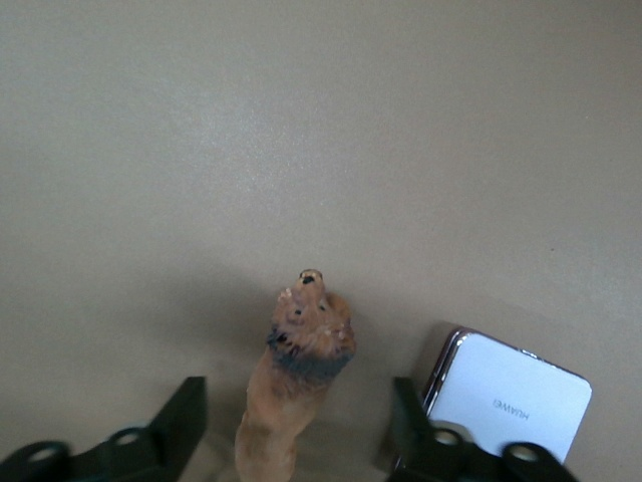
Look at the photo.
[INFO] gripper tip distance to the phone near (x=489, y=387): 8.6 cm
